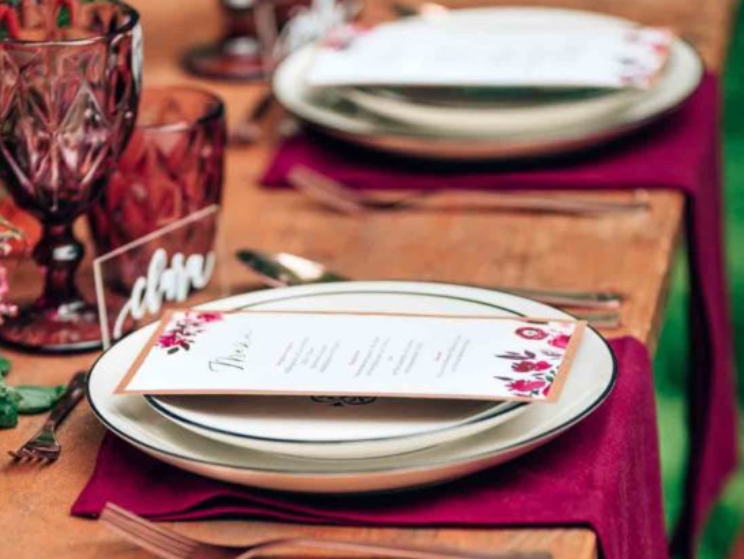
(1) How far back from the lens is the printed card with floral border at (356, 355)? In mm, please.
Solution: 1356 mm.
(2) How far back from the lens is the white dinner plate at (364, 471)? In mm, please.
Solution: 1306 mm.
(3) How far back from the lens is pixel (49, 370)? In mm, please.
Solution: 1530 mm.
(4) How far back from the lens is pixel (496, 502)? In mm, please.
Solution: 1321 mm.
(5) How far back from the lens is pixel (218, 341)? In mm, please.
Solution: 1385 mm.
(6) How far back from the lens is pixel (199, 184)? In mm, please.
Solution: 1588 mm.
